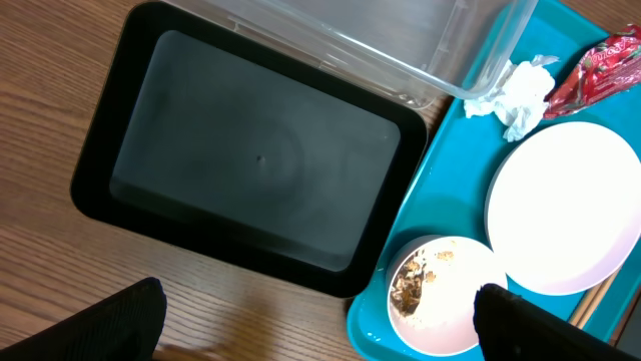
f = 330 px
In a vertically flipped version of this photo, is the tissue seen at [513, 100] on the right or left?
right
Would turning the camera right reduce the error in centring the tissue?
yes
If you stood in front of the camera looking at it, would the round white plate seen at [564, 205] be on your right?
no
